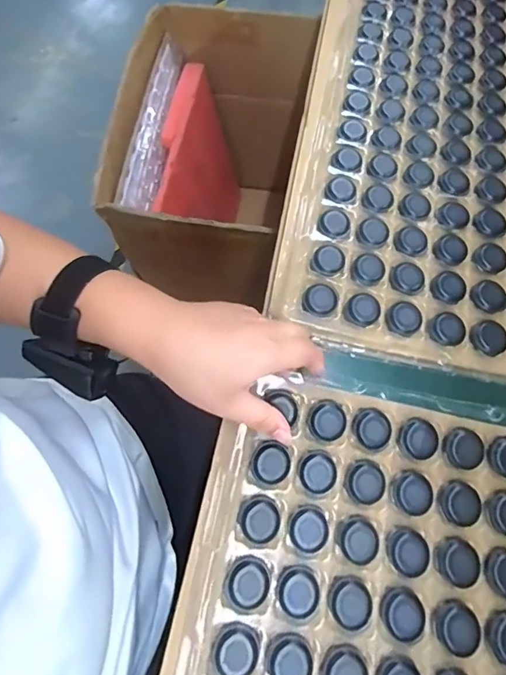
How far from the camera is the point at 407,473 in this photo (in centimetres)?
37.3

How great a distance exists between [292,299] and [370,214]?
11.4cm

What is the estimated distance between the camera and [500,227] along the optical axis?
1.310 ft

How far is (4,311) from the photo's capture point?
0.346 metres

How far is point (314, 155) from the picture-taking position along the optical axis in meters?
0.418

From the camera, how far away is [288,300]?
0.382 m

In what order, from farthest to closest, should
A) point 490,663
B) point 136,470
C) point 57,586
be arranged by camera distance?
point 136,470, point 490,663, point 57,586

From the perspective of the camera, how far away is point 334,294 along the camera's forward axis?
38.6 cm

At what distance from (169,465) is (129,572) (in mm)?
153

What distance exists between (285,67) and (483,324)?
63.4 centimetres

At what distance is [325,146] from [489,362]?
0.815ft

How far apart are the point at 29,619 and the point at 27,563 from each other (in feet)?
0.069

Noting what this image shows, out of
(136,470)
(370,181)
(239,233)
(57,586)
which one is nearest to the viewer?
(57,586)

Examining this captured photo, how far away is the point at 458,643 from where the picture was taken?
35.0cm

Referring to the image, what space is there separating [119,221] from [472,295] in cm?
45.7

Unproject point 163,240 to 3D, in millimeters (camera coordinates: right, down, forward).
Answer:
(-128, -149, 644)

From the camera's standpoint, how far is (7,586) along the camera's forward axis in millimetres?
232

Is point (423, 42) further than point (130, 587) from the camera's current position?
Yes

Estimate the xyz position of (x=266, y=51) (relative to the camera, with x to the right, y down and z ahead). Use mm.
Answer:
(23, -524, 723)

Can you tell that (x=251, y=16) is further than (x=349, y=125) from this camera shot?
Yes

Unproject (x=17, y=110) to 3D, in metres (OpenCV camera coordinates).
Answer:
(-0.784, -0.767, 1.421)

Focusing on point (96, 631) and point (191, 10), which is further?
point (191, 10)

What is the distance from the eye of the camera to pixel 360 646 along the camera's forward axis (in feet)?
1.158
